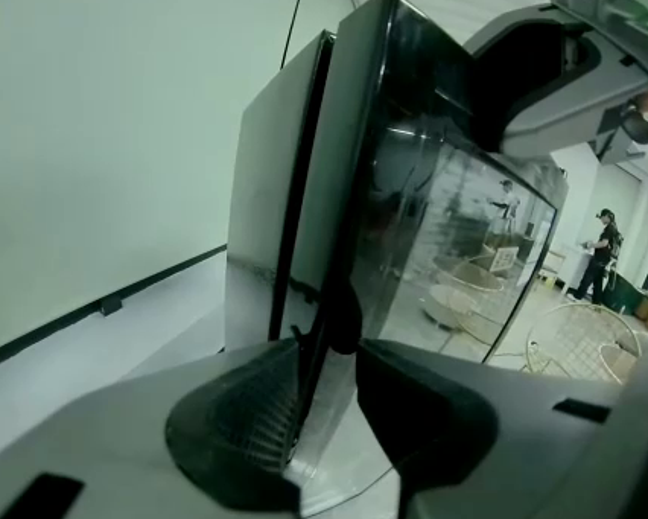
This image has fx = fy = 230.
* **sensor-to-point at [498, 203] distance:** 13 centimeters
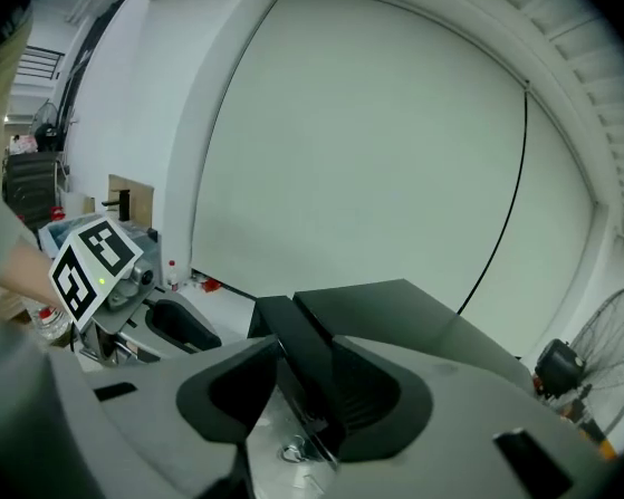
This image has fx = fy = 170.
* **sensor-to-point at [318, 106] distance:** 66 centimeters
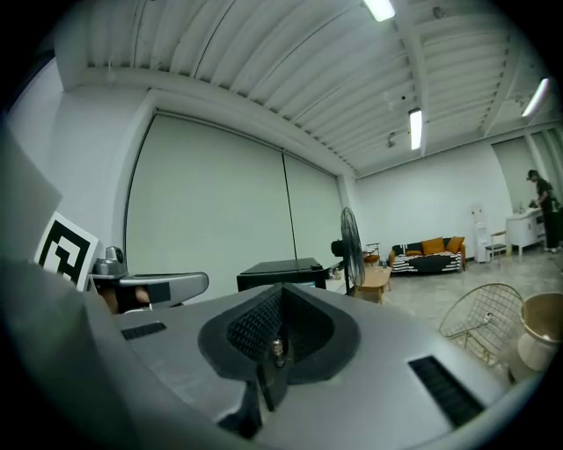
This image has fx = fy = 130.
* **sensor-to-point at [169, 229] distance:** 89 centimeters
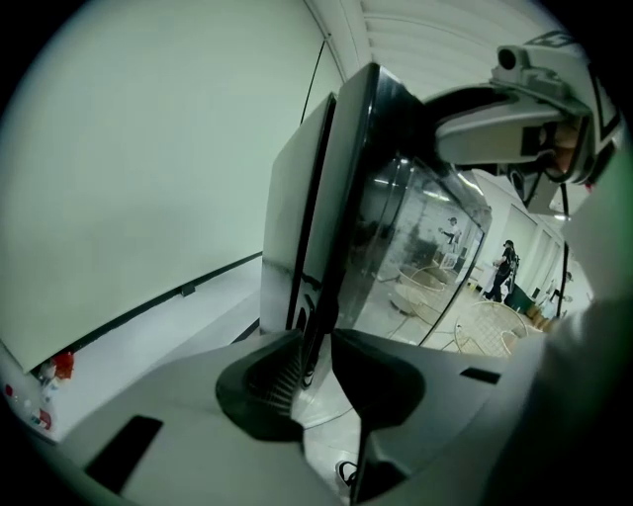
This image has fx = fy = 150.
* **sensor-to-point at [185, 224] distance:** 52 centimeters
